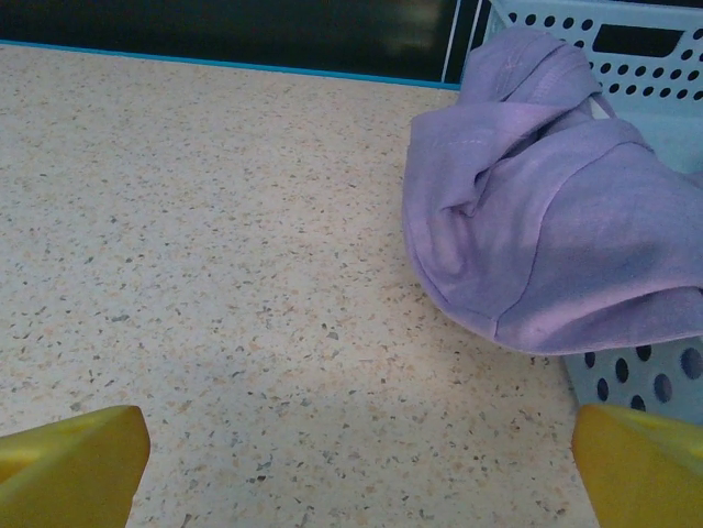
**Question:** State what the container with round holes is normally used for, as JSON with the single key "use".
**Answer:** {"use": "holding or carrying items such as laundry"}

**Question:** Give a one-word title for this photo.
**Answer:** Laundry

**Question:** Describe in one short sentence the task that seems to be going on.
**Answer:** A gripper seems to be moving a piece of clothing into or out of a basket.

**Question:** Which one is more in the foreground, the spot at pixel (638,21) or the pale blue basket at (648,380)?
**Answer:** The pale blue basket at (648,380)

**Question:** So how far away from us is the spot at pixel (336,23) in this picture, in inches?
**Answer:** Approx. 15.7 in

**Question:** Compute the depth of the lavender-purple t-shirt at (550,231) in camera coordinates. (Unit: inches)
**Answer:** Approx. 6.0 in

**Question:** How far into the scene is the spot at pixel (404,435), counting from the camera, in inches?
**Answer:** Approx. 6.8 in

